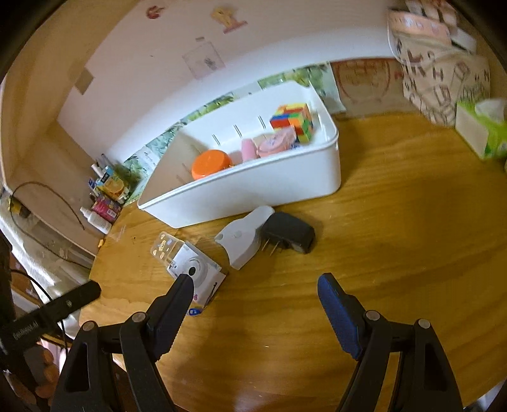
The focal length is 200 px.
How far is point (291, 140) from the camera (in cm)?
26.4
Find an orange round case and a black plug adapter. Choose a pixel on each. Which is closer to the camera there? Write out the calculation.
Orange round case: pixel (210, 163), depth ≈ 32.8 cm
Black plug adapter: pixel (290, 236), depth ≈ 20.6 cm
Depths: 20.6 < 32.8
Closer to the camera: black plug adapter
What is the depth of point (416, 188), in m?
0.184
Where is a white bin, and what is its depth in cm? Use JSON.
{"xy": [253, 190], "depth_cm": 23.5}
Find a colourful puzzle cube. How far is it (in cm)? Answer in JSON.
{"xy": [292, 121], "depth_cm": 28.1}
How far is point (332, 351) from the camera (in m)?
0.146
